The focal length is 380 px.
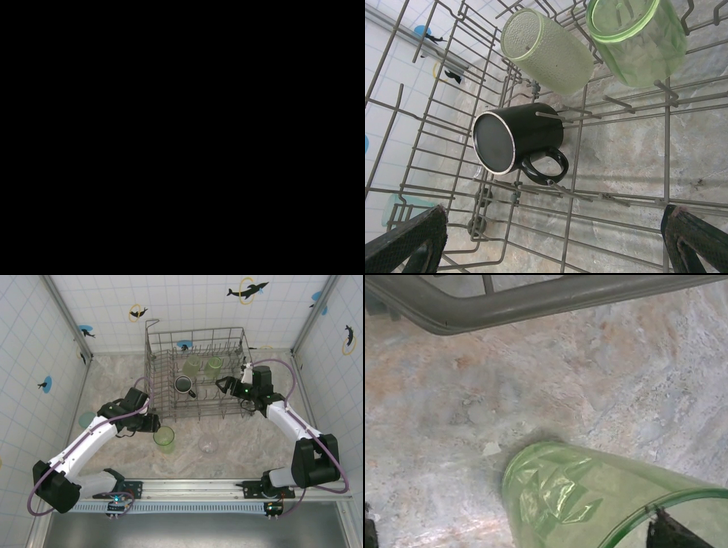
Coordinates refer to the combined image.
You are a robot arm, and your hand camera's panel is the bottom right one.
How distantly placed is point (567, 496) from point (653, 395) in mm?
142

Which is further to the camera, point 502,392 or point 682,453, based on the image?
point 682,453

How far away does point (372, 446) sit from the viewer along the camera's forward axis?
0.210 m

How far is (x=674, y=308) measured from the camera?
26.2 cm

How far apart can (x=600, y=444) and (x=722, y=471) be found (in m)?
0.101

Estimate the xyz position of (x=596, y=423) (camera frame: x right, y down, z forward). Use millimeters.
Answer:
(32, 8, 253)

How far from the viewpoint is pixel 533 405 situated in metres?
0.238

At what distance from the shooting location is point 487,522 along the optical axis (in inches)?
9.34

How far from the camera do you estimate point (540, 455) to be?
8.29 inches

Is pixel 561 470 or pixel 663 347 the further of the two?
pixel 663 347

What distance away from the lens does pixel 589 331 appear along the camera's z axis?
24.4cm

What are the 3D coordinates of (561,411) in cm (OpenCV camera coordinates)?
(0.9, 0.0, 24.5)

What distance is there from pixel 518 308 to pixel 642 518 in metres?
0.068

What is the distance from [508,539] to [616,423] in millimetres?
103

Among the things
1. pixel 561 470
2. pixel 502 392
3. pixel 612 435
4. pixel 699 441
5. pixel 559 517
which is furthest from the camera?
pixel 699 441

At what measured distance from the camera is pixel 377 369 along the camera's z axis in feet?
0.676

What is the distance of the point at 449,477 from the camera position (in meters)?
0.226
